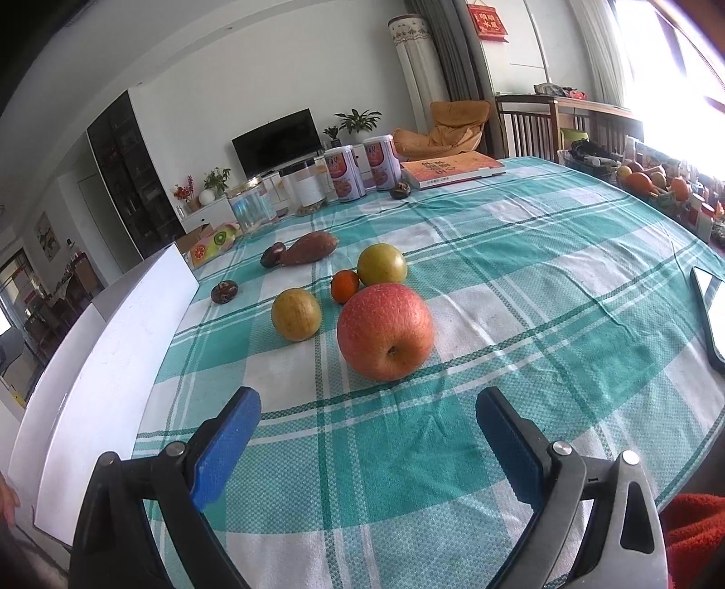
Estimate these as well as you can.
(1) Which arrow key, right or left, moves a cursor on this image from the sweet potato toward the orange book? Format: JSON
Solution: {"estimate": "right"}
(2) With pixel rows counted downward from the top edge, which has the larger row number, the orange book or the yellow-green fruit at column 382, row 264? Format: JSON
Solution: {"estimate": "the yellow-green fruit"}
(3) In a camera frame with z pointing forward, is the z-offset from the sweet potato to the yellow fruit at column 296, row 314 positive or negative? Format: JSON
Solution: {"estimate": "negative"}
(4) Someone behind the camera is looking at the sweet potato. Which way should they turn their head to see the orange book, left or right? Format: JSON
Solution: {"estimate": "right"}
